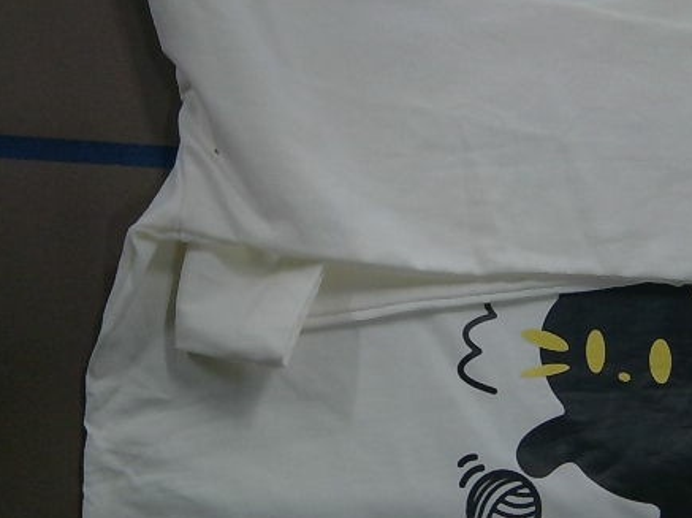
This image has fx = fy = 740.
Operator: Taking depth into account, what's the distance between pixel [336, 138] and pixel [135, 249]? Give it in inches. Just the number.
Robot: 4
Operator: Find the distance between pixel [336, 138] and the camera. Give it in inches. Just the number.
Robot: 13
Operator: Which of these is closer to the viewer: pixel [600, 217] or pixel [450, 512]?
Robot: pixel [450, 512]
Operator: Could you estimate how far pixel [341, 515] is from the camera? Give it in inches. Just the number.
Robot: 11
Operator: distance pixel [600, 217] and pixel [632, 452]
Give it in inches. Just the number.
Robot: 4
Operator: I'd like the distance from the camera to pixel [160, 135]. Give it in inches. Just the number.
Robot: 13
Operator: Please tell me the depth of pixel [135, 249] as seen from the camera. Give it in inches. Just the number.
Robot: 12
